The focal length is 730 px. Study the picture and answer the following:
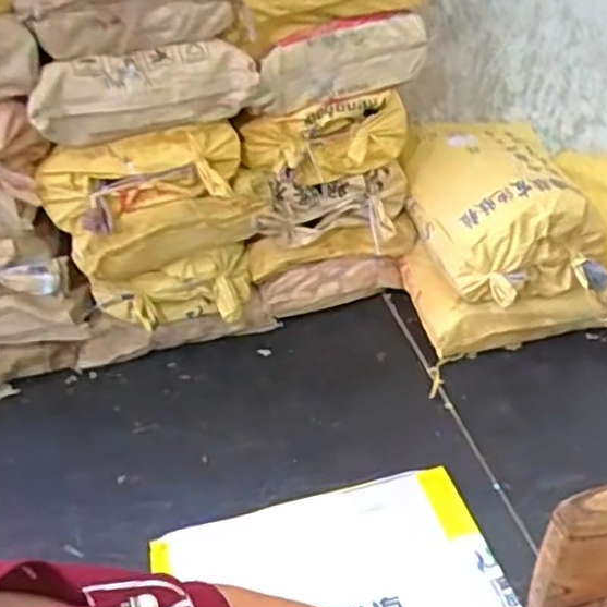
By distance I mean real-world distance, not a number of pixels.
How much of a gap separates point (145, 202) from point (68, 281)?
277 millimetres

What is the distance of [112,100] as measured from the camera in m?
1.61

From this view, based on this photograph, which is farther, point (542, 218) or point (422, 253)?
point (422, 253)

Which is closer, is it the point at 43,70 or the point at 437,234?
the point at 43,70

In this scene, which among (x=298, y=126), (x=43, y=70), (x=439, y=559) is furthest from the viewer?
(x=298, y=126)

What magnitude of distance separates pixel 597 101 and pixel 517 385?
37.19 inches

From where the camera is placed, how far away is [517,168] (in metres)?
1.87

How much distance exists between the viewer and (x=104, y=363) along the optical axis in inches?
74.84

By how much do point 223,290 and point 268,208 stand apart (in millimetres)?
257

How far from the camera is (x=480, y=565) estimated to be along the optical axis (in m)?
1.35

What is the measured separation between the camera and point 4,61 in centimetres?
161.0

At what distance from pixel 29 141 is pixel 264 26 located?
0.59m

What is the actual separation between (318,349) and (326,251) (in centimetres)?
26.3

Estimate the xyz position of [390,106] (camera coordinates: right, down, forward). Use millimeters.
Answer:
(209, -473, 1753)

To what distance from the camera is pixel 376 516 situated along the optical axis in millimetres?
1448

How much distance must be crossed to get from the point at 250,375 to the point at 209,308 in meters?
0.20

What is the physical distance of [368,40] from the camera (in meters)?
1.68

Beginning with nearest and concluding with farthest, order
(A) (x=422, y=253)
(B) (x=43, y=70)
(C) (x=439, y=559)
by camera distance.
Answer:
(C) (x=439, y=559), (B) (x=43, y=70), (A) (x=422, y=253)

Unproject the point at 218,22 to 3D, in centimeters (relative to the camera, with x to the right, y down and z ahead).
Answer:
(-18.4, -61.0, 159.3)

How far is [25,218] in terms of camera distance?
1.66m

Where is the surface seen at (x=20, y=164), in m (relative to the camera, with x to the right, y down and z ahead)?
(-0.660, -0.325, 1.714)

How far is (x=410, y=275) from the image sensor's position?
6.699ft

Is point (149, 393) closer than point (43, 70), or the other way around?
point (43, 70)
